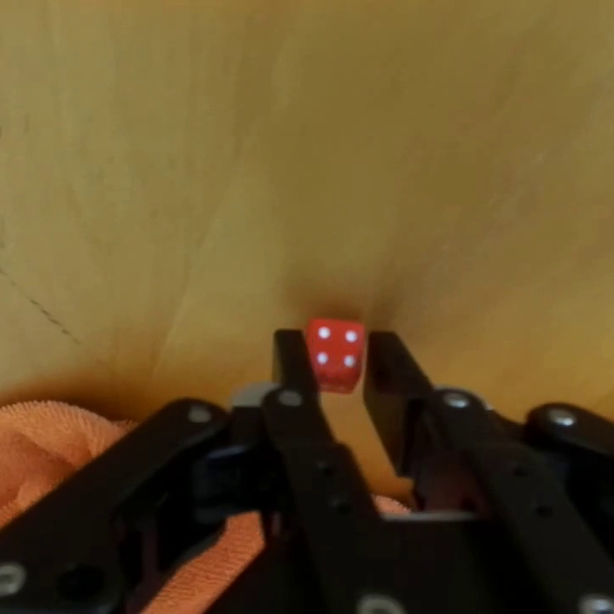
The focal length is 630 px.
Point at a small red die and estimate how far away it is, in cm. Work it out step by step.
Pixel: (336, 354)
Opposite edges: (330, 392), (337, 319)
Span in the image = √((337 − 330)² + (392 − 319)²) = 73 px
Actual span ≈ 1.9 cm
Distance = focal length × actual span ÷ span in the image = 630 × 1.9 ÷ 73 = 16.4 cm
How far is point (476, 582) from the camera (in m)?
0.083
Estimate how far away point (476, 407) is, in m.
0.125
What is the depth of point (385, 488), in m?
0.238
